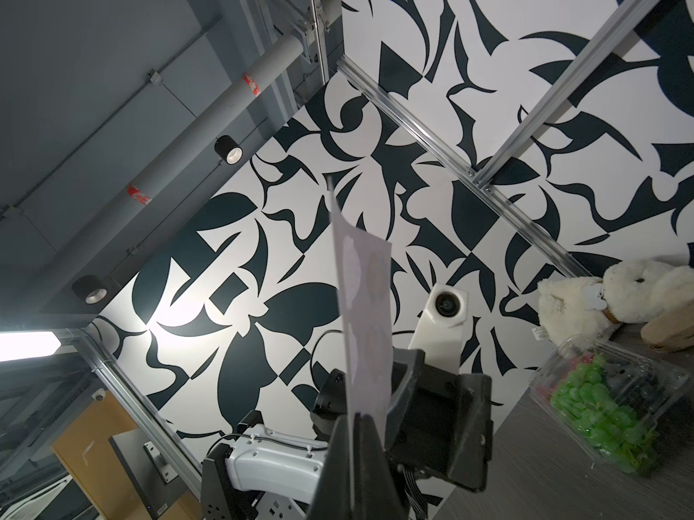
the camera and the spot at pixel (73, 112) less than 1000 millimetres apart?
[1] No
[2] Yes
1

I need to know: is the spot at pixel (322, 144) nearer the camera than the spot at pixel (429, 48) is?
[1] Yes
[2] No
2

The spot at pixel (283, 40) vs the spot at pixel (433, 36), which is nearer the lens?
[1] the spot at pixel (283, 40)
[2] the spot at pixel (433, 36)
2

Report the depth value at the spot at pixel (464, 162).
[1] 555 millimetres
[2] 797 millimetres
2

Could you estimate how far the spot at pixel (365, 200) is from the camera?
[1] 1483 millimetres
[2] 448 millimetres
[3] 2698 millimetres
[4] 815 millimetres
4

From the spot at pixel (365, 200), how far is the spot at pixel (433, 36)?
[1] 208 millimetres
[2] 374 millimetres
2

